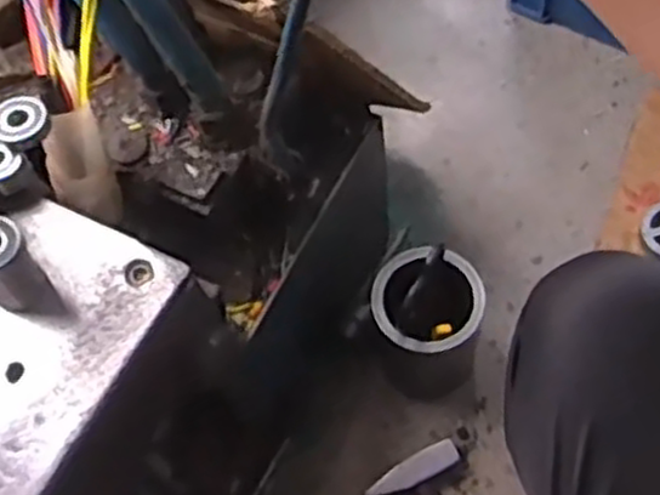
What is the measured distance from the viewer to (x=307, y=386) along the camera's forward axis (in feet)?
3.330

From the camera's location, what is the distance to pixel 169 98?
764mm

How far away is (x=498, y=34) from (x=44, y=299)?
839mm

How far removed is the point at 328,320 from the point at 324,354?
0.040 m

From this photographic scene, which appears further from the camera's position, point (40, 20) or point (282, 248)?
point (282, 248)

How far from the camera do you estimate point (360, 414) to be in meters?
1.019

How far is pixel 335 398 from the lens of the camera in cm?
101.7

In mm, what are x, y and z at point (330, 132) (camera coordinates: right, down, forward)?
(3, -114, 882)

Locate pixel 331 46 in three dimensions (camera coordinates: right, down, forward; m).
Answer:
(0.004, -0.186, 0.823)

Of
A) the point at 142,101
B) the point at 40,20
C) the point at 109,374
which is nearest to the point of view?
the point at 109,374

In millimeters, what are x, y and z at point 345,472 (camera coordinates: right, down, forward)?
(18, 264, 1005)

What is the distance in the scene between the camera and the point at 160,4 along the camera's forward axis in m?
0.676

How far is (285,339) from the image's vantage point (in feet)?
3.310

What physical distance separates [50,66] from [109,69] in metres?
0.132

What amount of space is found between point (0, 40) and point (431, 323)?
0.473m

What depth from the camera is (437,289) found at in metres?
0.866

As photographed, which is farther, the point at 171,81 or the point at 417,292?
the point at 417,292

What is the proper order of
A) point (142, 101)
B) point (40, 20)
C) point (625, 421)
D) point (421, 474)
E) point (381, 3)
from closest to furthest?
point (625, 421)
point (40, 20)
point (142, 101)
point (421, 474)
point (381, 3)

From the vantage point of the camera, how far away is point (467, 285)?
36.09 inches

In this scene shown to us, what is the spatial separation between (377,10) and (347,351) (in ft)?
1.844

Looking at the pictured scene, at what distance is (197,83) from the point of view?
72.8cm

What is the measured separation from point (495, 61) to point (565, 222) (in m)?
0.286
